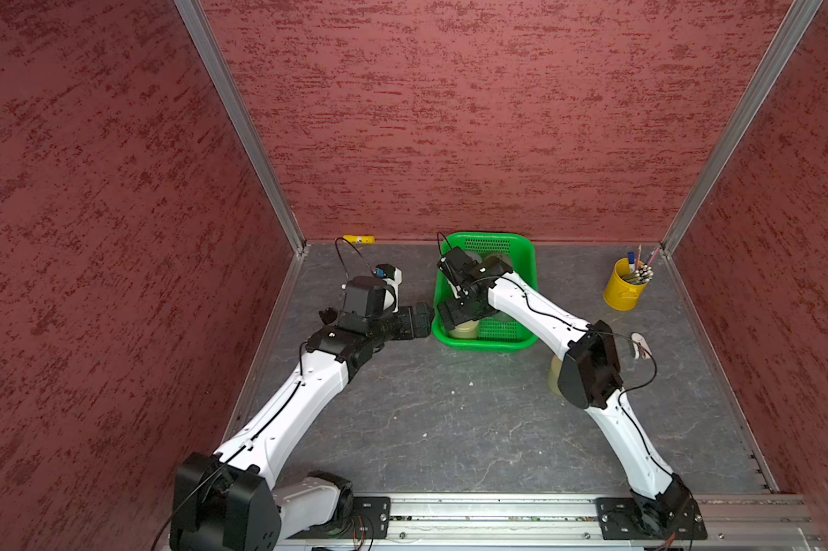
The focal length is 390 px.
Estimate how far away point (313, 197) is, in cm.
113.9
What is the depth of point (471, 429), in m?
0.87
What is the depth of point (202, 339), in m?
0.83
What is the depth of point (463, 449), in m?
0.84
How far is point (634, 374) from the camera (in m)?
0.95
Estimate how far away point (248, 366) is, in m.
1.01
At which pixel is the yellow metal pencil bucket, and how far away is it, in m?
(620, 293), 1.018 m
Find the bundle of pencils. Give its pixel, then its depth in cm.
(639, 273), 94.1 cm
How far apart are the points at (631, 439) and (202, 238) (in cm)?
91.7
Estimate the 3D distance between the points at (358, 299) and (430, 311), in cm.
20.3
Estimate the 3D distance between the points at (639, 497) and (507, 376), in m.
0.37
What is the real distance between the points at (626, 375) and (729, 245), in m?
0.43
